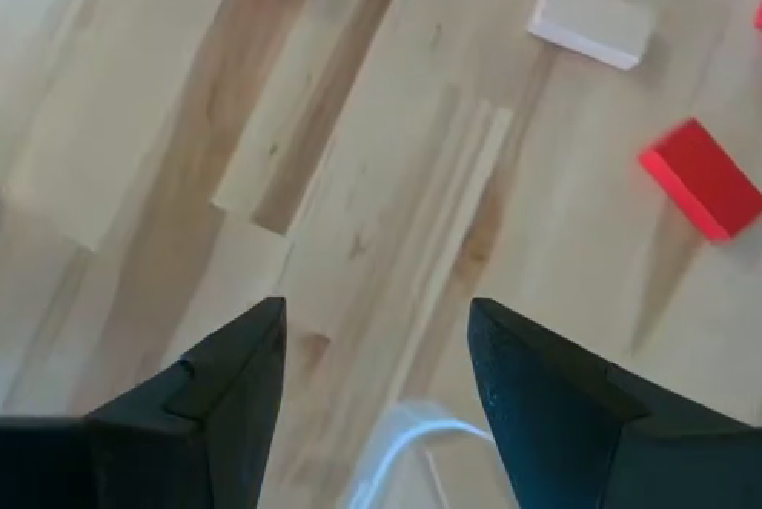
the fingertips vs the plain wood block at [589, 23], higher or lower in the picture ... lower
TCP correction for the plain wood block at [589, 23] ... right: 0.123 m / up: 0.072 m
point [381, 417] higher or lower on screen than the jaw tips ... lower
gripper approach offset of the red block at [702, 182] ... 0.154 m
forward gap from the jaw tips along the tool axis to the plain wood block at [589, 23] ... 0.191 m
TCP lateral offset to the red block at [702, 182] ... right: 0.177 m
